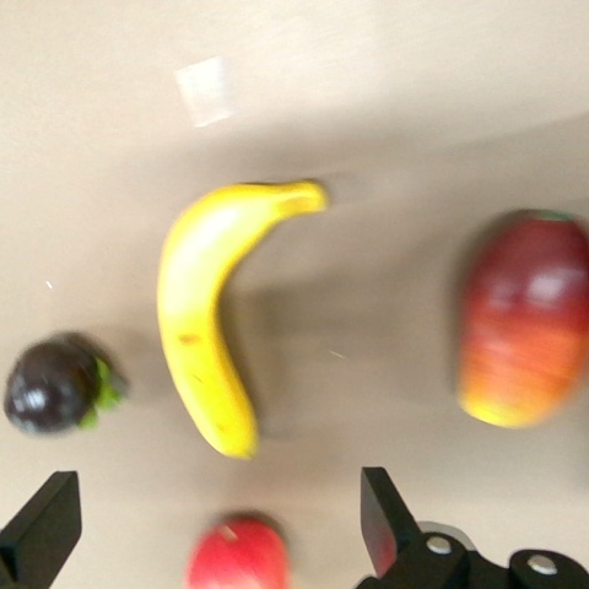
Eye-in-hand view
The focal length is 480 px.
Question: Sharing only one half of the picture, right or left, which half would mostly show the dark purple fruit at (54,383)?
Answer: Left

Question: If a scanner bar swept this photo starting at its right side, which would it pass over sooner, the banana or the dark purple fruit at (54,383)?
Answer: The banana

